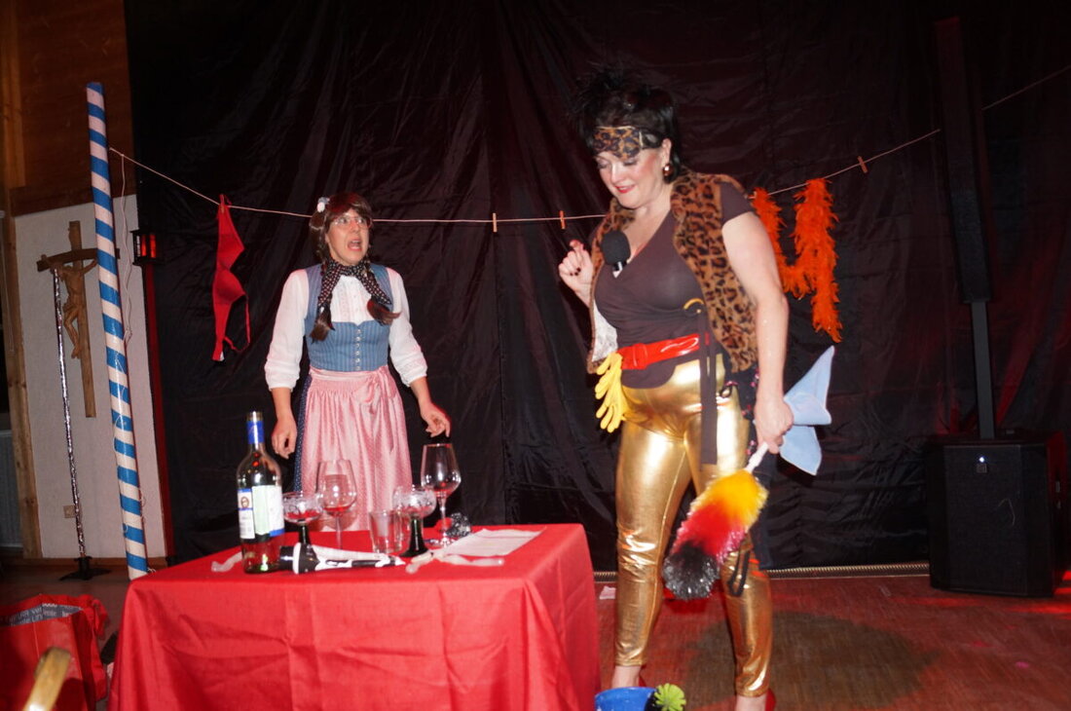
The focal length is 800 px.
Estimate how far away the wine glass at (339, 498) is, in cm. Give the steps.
Edges: (324, 461), (341, 548)
True size ~ 17.6 cm
Size in pixels = sqrt((341 - 324)**2 + (548 - 461)**2) = 89 px
Depth = focal length * true size / size in pixels = 800 * 17.6 / 89 = 158.2 cm
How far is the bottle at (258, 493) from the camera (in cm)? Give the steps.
Edges: (254, 411), (264, 573)
True size ~ 30.5 cm
Size in pixels = sqrt((264 - 254)**2 + (573 - 411)**2) = 162 px
Depth = focal length * true size / size in pixels = 800 * 30.5 / 162 = 150.6 cm
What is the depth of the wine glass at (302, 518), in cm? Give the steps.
Edges: (302, 491), (302, 545)
True size ~ 10.7 cm
Size in pixels = 545 - 491 = 54 px
Depth = focal length * true size / size in pixels = 800 * 10.7 / 54 = 158.5 cm
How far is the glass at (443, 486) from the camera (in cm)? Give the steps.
Edges: (441, 442), (441, 543)
True size ~ 20.4 cm
Size in pixels = 543 - 442 = 101 px
Depth = focal length * true size / size in pixels = 800 * 20.4 / 101 = 161.6 cm
